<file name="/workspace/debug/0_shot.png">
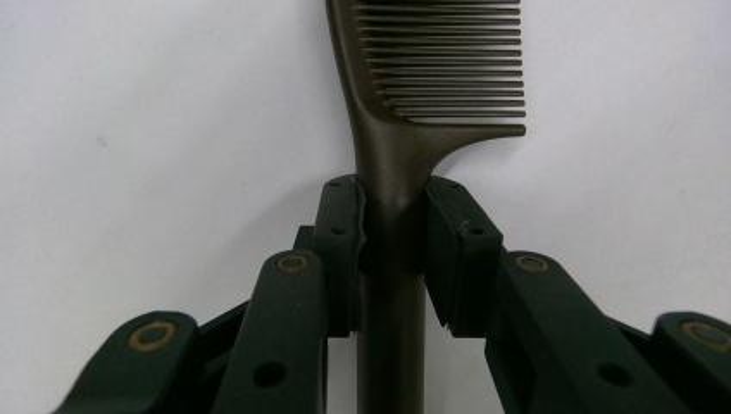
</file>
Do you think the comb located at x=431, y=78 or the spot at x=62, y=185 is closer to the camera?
The comb located at x=431, y=78
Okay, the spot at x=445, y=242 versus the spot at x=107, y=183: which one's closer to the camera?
The spot at x=445, y=242
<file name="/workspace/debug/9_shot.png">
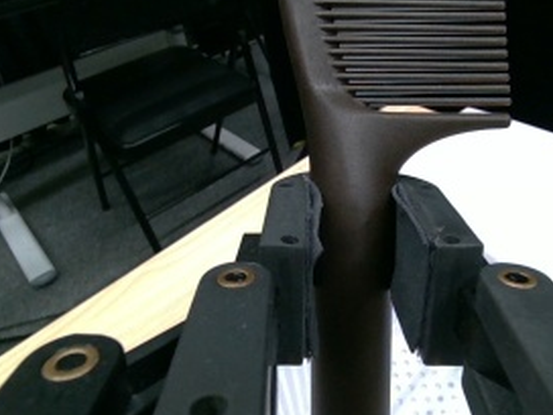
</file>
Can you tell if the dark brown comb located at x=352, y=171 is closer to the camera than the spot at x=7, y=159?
Yes
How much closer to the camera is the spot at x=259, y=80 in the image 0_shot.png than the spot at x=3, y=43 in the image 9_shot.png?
137.6 centimetres
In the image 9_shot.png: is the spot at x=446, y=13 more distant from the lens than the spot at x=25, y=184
No
